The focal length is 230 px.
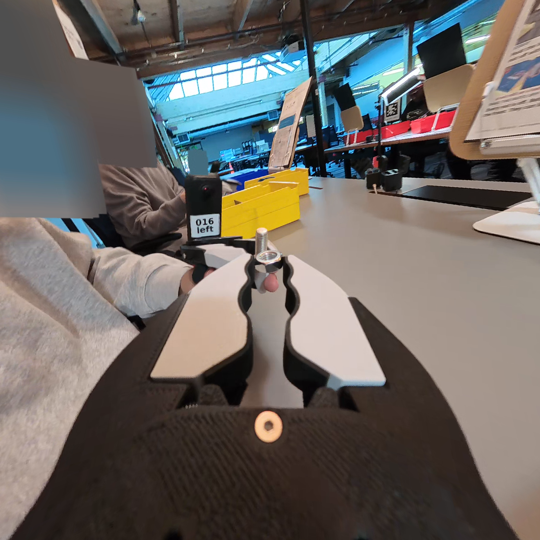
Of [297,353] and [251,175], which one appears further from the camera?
[251,175]

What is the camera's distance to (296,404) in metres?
0.214

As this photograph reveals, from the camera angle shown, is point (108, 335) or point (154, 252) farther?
point (154, 252)

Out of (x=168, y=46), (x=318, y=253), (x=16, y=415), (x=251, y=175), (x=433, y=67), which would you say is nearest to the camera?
(x=16, y=415)

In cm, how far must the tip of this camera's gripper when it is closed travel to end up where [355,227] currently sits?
45.7

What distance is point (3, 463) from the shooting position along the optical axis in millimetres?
147

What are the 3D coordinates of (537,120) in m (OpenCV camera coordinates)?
(0.335, -0.187, 0.284)

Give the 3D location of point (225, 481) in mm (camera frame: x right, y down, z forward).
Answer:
(-8, 40, 43)

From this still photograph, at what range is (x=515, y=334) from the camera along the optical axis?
0.729 feet

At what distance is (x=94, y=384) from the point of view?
246 millimetres

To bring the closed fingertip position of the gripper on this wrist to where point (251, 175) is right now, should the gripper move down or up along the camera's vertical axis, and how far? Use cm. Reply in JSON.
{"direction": "up", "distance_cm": 60.7}

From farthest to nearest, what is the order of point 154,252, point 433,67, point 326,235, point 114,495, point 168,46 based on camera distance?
1. point 168,46
2. point 433,67
3. point 154,252
4. point 326,235
5. point 114,495

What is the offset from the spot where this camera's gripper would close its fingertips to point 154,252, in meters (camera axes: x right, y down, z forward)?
(-0.507, -0.070, 0.848)

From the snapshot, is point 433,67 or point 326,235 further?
point 433,67

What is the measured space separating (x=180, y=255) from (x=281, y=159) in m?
0.856

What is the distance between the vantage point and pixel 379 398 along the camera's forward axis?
0.198 ft

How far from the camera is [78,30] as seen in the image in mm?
3591

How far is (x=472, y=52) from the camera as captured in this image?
435.1 cm

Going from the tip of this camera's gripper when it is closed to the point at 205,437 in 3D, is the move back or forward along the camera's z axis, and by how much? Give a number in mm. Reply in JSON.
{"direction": "back", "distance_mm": 97}

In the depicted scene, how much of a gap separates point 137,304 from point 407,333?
37.4 centimetres

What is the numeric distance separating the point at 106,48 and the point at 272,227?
597.4 centimetres

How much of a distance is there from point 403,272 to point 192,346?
14.05 inches

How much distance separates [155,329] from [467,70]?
2.269 meters

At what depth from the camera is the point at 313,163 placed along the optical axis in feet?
14.570

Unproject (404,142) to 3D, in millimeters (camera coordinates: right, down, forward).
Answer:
(1193, -1126, 2005)

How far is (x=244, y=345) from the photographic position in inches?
2.89
